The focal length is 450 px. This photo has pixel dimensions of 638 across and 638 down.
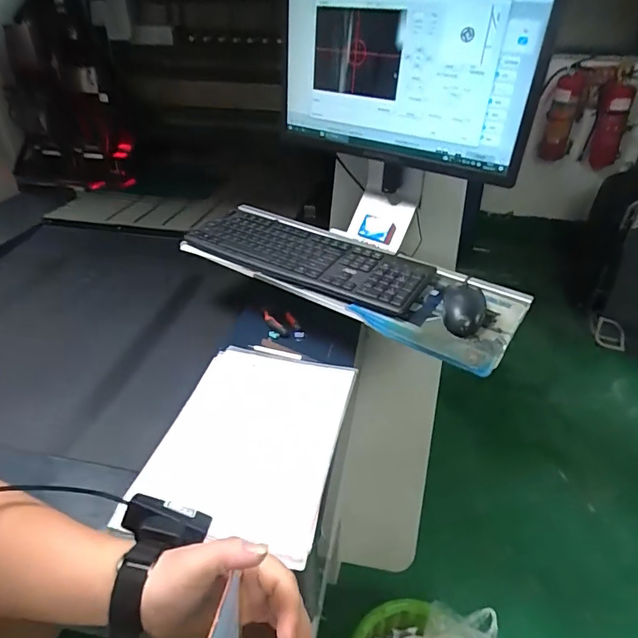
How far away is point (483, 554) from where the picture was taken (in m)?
1.31

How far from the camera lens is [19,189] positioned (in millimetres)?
1491

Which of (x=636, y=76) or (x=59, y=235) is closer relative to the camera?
(x=59, y=235)

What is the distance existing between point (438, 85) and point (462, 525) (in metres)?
1.24

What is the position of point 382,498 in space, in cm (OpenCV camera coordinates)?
(16.6, 47.1, 119.6)

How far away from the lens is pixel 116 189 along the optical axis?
137.0 cm

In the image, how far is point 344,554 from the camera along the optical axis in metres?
1.17

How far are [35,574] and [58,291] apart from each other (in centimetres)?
89.6

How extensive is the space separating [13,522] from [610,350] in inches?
93.88

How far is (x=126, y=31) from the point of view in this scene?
1380mm

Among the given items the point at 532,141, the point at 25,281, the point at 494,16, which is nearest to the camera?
the point at 494,16

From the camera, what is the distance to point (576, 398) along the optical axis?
1.87m

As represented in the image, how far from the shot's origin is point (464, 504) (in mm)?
1448

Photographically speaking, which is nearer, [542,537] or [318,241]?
[318,241]

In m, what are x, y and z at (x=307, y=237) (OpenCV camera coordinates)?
(-0.021, -0.150, 0.836)

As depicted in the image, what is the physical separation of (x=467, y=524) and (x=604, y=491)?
1.716ft

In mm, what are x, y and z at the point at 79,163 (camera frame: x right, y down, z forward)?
(-758, -494, 1441)

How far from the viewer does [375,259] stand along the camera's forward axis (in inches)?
30.05

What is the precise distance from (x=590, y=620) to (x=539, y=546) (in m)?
0.20

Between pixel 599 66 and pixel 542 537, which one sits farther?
pixel 599 66

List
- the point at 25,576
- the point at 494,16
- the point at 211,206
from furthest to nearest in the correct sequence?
the point at 211,206
the point at 494,16
the point at 25,576

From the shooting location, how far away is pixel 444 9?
602 millimetres

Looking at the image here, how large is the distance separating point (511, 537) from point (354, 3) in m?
1.41
